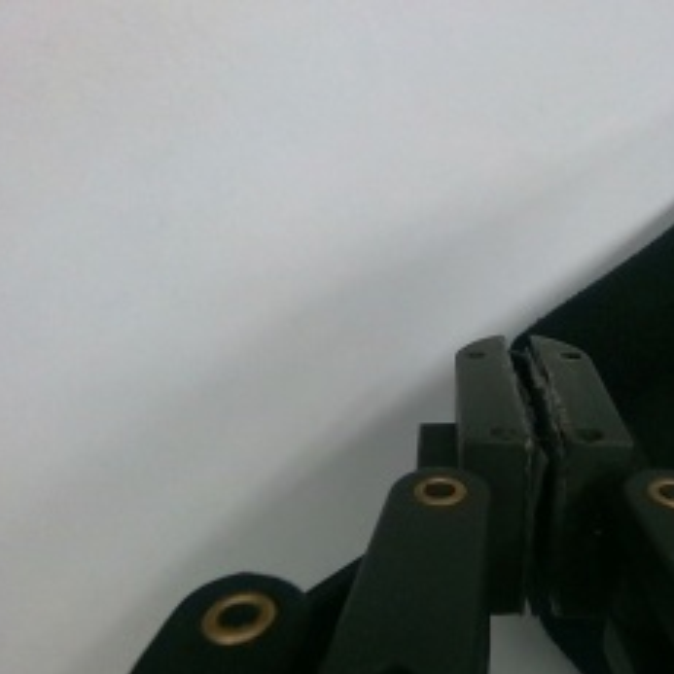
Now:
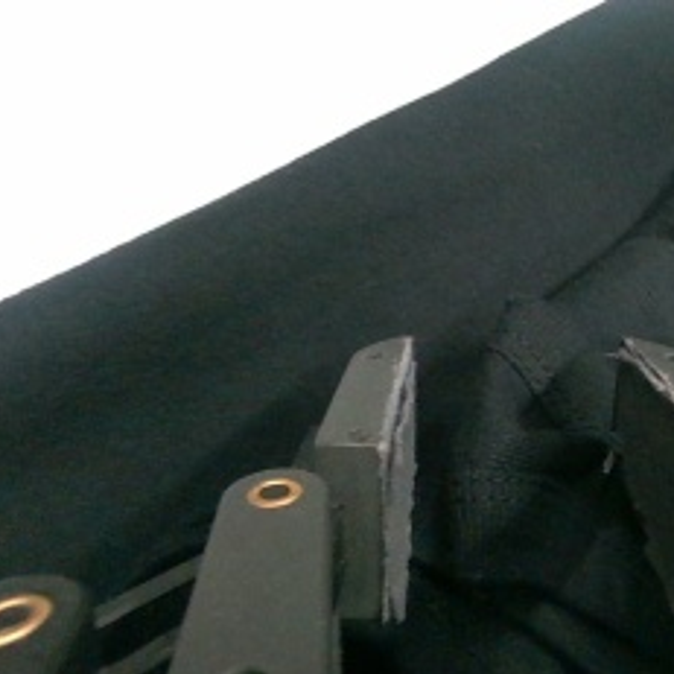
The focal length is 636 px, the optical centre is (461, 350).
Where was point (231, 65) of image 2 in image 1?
out of view
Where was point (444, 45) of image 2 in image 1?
out of view
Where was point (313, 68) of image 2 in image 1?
out of view
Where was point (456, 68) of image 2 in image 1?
out of view
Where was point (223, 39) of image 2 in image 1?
out of view
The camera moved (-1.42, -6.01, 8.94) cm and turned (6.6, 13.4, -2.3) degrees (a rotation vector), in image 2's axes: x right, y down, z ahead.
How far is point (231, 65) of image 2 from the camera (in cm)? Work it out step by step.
In image 1: out of view, so can't triangulate
Depth by eye ~ 17.5 cm
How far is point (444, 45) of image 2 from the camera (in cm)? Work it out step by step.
In image 1: out of view, so can't triangulate
Depth by eye ~ 20.8 cm
